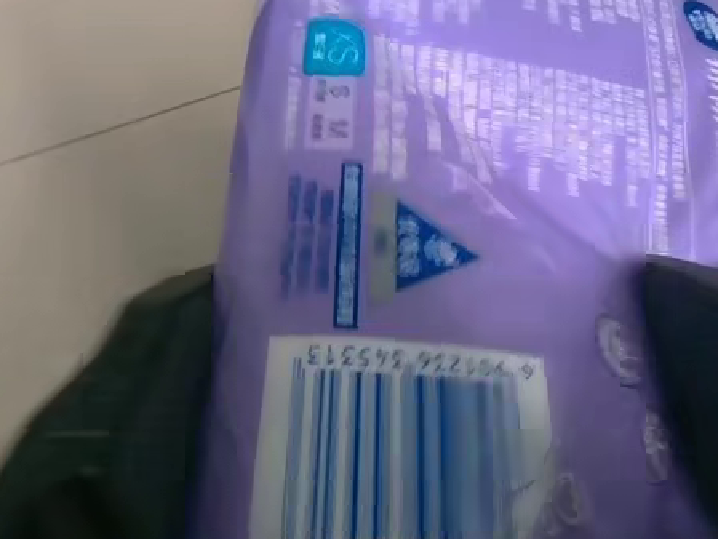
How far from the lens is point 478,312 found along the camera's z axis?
3.26 inches

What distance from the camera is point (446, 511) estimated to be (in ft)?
0.238

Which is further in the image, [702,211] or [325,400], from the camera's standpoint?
[702,211]

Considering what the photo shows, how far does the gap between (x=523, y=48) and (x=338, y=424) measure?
68 millimetres

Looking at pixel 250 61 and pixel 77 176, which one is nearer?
pixel 250 61

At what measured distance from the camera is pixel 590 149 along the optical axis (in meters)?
0.096

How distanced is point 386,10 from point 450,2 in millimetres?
11

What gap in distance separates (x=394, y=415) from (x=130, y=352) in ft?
0.106

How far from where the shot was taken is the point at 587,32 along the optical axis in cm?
10.5

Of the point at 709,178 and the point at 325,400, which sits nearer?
the point at 325,400

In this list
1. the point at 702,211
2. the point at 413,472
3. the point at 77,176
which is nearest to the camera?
the point at 413,472

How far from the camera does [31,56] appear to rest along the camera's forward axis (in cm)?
18.9

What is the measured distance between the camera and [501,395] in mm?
78

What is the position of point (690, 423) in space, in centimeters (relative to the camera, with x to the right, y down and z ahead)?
(4.4, 2.0, 8.1)

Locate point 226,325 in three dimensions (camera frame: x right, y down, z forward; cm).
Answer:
(-1.7, 0.7, 8.4)

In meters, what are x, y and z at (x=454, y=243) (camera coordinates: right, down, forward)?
(0.013, -0.004, 0.088)

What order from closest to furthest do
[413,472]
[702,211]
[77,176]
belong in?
1. [413,472]
2. [702,211]
3. [77,176]

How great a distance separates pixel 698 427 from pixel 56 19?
0.674 feet

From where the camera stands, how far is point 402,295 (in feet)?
0.275

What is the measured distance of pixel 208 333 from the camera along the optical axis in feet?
0.281

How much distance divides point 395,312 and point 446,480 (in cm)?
2.2

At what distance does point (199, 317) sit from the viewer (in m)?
0.086

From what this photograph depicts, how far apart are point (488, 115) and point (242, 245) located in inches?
1.66
